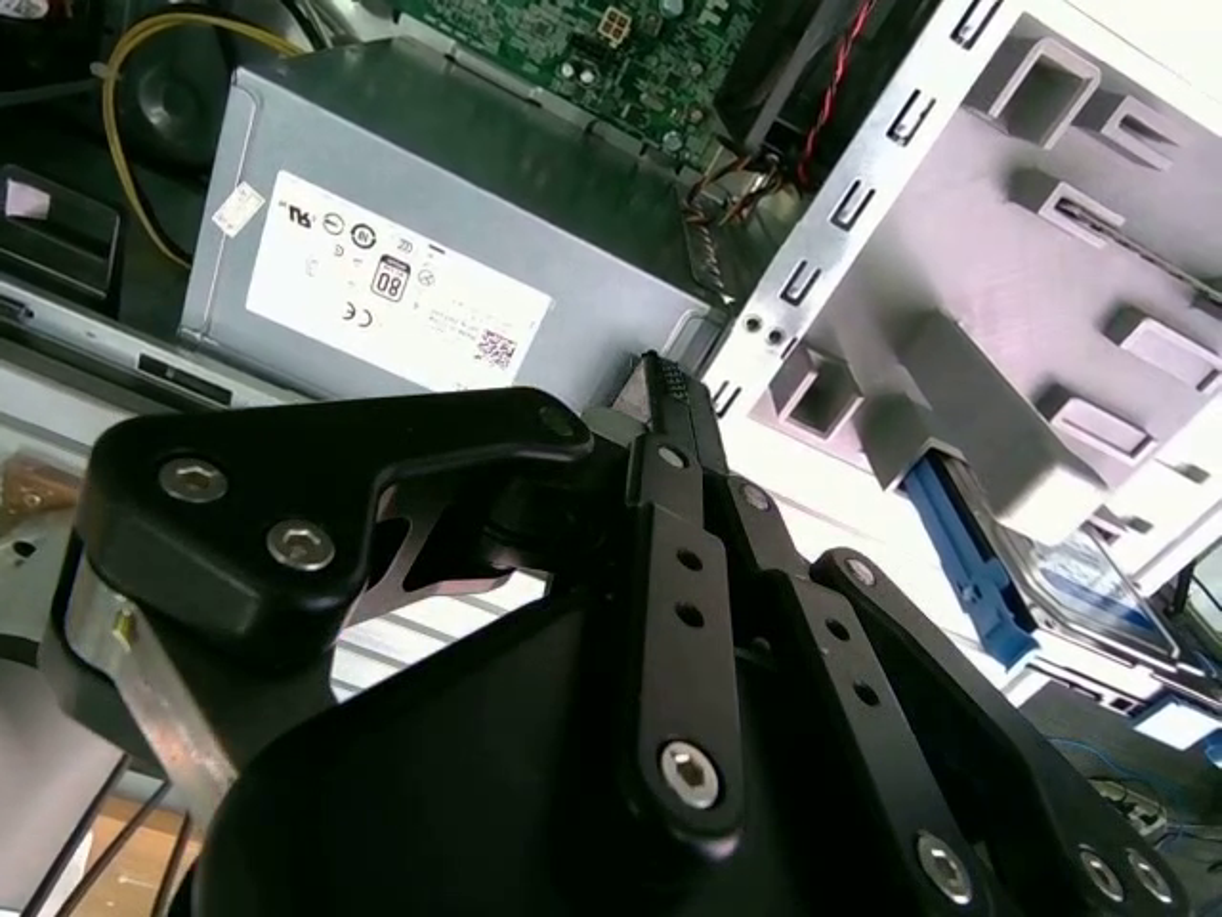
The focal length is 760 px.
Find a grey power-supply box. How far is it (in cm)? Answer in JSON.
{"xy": [413, 230], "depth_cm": 19.9}
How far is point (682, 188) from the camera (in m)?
0.321
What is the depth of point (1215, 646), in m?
1.175
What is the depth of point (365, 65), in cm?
23.8
